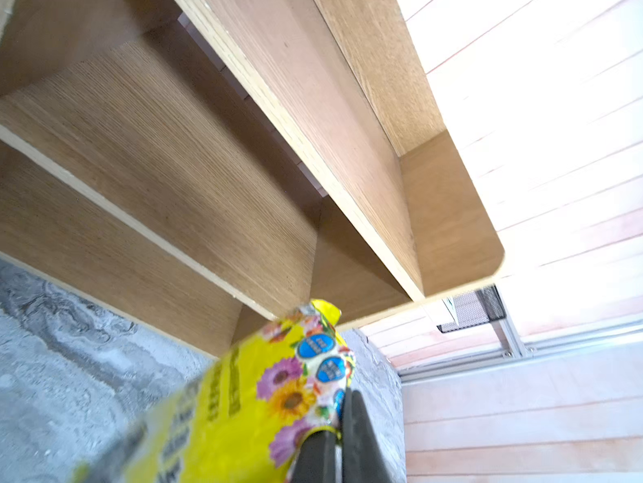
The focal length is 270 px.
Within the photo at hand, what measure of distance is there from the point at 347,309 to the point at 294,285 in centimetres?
7.6

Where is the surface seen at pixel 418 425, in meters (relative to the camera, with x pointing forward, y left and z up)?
(0.824, -0.303, -0.534)

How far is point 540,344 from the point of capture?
734mm

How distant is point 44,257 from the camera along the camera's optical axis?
0.292 m

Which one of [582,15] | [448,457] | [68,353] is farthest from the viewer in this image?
[448,457]

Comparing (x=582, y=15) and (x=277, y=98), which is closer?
(x=277, y=98)

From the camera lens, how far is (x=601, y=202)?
0.493 meters

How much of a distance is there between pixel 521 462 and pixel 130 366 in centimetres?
86.5

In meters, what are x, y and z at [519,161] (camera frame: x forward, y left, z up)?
(0.472, -0.358, 0.134)

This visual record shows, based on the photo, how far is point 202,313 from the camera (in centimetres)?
40.0

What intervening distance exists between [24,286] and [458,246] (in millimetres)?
429

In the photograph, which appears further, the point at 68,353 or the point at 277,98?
the point at 68,353

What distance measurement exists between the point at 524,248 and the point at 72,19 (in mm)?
738

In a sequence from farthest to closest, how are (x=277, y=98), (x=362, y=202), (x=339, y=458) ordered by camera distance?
(x=362, y=202)
(x=277, y=98)
(x=339, y=458)

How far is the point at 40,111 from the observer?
19.6 centimetres

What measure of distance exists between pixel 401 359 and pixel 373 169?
79.1 centimetres

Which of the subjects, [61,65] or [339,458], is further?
[61,65]

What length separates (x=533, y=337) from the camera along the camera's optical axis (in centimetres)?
74.1

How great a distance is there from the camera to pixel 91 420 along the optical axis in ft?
0.946

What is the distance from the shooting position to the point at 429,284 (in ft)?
0.842

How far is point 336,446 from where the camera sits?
0.069 metres

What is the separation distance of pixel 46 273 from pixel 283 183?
0.270 meters

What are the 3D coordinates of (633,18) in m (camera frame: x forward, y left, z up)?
(0.342, -0.416, 0.277)
